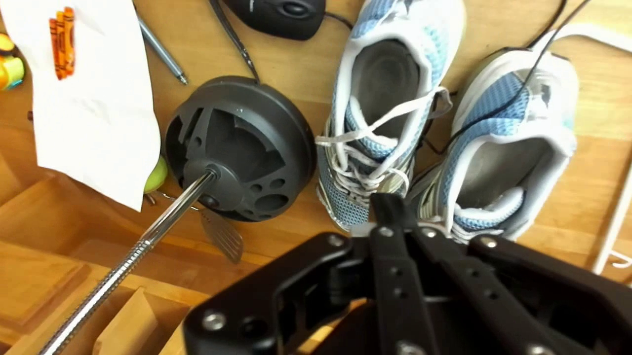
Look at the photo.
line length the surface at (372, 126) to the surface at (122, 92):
33.4 cm
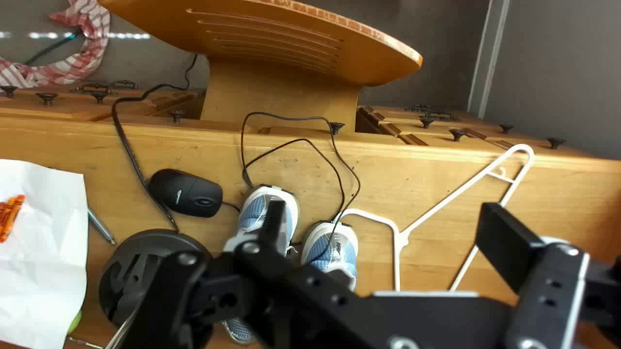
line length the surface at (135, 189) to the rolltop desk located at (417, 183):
42.9 cm
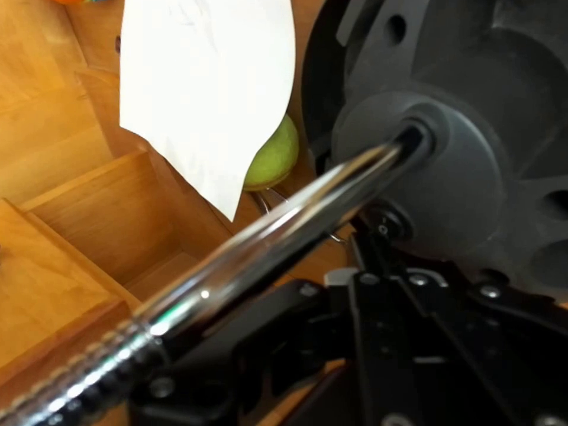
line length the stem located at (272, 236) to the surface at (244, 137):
17.4 cm
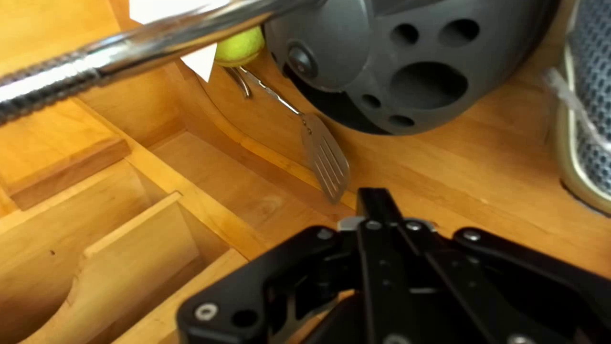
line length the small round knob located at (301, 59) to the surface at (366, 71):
3.6 cm
